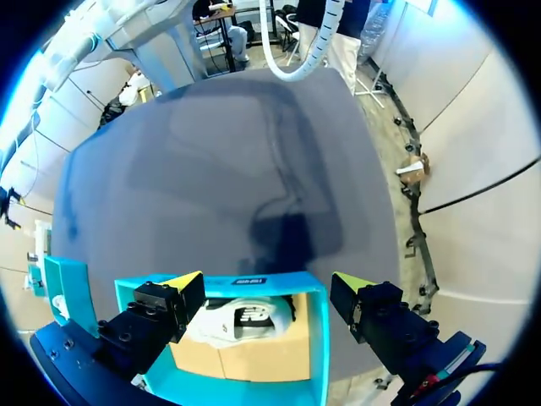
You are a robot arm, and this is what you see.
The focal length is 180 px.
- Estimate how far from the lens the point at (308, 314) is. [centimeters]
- It's roughly 31.9 centimeters from the lens.
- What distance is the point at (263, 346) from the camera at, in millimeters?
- Roughly 306 millimeters.
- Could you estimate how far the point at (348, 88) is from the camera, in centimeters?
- About 45.7 centimeters.
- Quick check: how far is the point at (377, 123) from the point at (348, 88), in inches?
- It's about 45.7 inches.
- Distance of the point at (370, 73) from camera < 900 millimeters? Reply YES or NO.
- NO
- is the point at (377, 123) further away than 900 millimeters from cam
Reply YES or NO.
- YES
